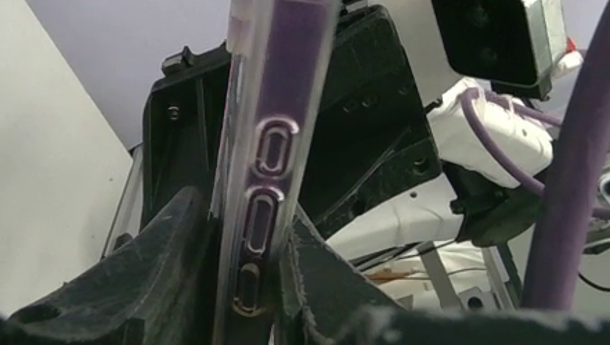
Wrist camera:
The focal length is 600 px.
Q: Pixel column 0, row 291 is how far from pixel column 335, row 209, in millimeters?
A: 315mm
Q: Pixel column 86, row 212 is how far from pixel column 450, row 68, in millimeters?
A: 455mm
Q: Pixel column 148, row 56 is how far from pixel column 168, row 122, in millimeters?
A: 568mm
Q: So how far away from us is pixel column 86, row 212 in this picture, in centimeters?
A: 60cm
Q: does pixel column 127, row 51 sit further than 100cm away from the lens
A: no
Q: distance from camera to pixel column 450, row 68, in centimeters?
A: 26cm
